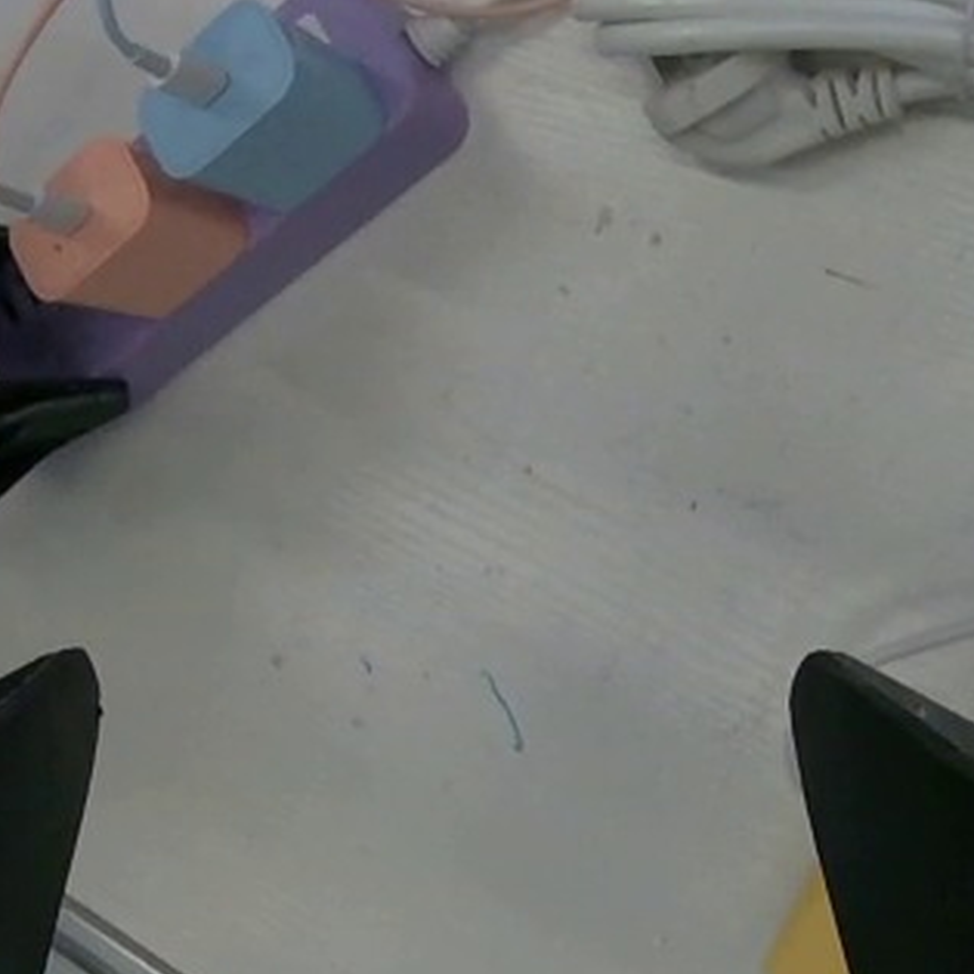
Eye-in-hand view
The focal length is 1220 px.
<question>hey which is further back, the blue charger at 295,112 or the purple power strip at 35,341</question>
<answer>The purple power strip is farther.</answer>
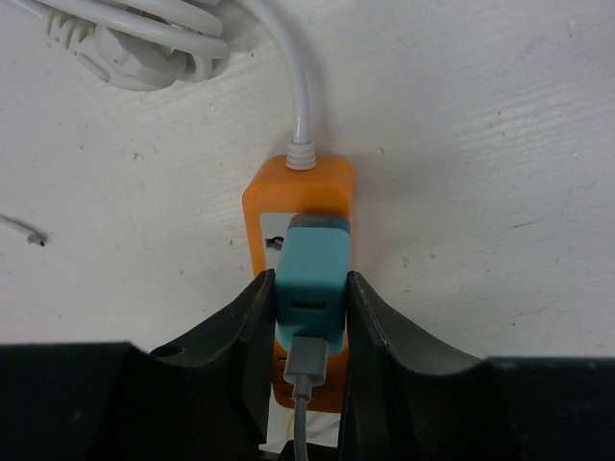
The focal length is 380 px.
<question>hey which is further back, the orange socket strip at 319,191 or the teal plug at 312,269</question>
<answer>The orange socket strip is farther.</answer>
